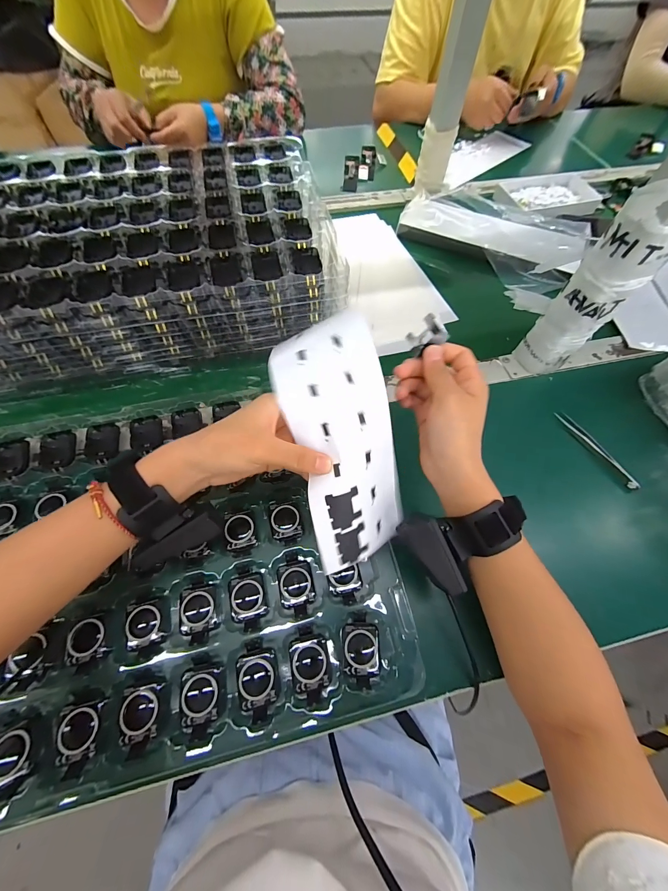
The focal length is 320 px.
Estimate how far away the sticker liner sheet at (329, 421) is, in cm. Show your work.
Edges: (311, 326), (376, 552)
Physical size across the line of sight ≈ 19.4 cm
Apparent size = √((376 - 311)² + (552 - 326)²) = 235 px
Distance from the camera = focal length · physical size / apparent size = 320 · 19.4 / 235 = 26.4 cm
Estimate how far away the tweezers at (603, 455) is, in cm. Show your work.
Edges: (556, 412), (637, 489)
Physical size across the line of sight ≈ 13.2 cm
Apparent size = √((637 - 556)² + (489 - 412)²) = 112 px
Distance from the camera = focal length · physical size / apparent size = 320 · 13.2 / 112 = 37.7 cm
